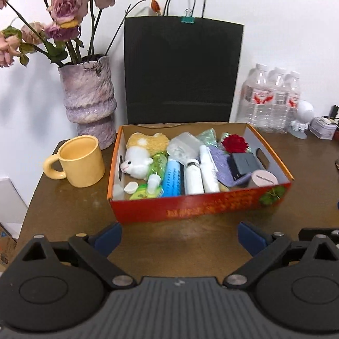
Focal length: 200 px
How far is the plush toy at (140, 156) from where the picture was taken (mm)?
around 391 mm
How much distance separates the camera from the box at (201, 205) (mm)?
around 309 mm
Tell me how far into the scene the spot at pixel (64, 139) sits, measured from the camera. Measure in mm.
around 567 mm
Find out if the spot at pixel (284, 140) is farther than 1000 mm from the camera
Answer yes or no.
no
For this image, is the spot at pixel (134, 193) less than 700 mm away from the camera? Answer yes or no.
yes
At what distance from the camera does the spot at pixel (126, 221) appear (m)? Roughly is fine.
around 0.32 m
